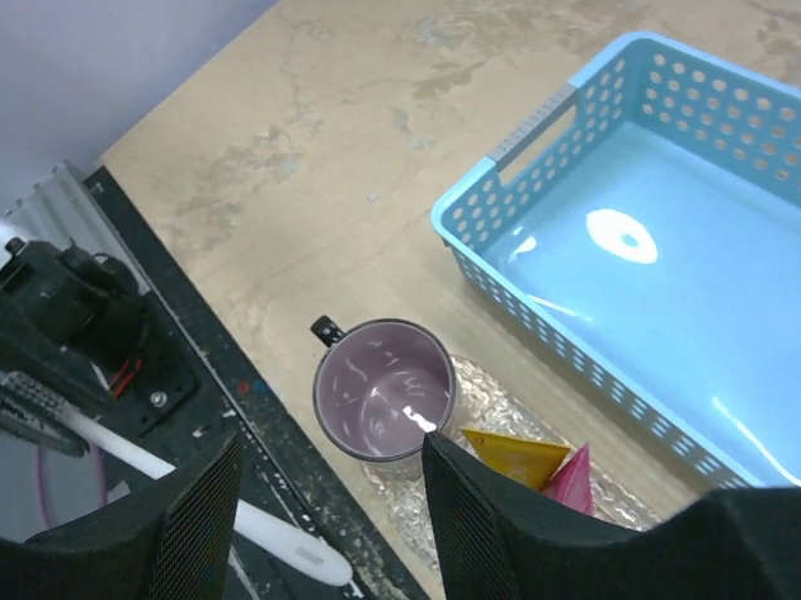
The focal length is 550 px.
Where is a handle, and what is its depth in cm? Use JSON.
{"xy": [535, 124], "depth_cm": 38.3}
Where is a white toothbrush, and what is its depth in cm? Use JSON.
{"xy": [277, 535], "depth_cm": 24.6}
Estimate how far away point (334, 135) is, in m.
0.561
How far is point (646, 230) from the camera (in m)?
0.409
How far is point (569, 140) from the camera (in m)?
0.419
